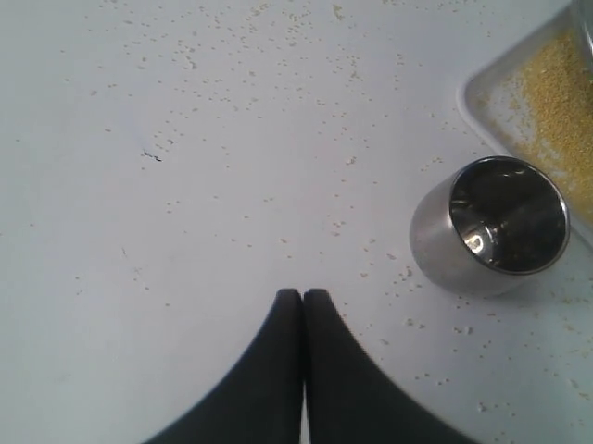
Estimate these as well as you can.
Question: From where this photo was taken, how far away is the point at column 534, row 178, in cm? No need to be exact. Tell me briefly.
Answer: Estimated at 27 cm.

Question: What's the camera depth reading for the point at column 177, row 53, in cm? No need to be exact. Tell me briefly.
Answer: Estimated at 37 cm.

Question: So how far away from us is the point at column 388, row 363 in this picture, in cm? No need to be exact. Tell me briefly.
Answer: Somewhere near 29 cm.

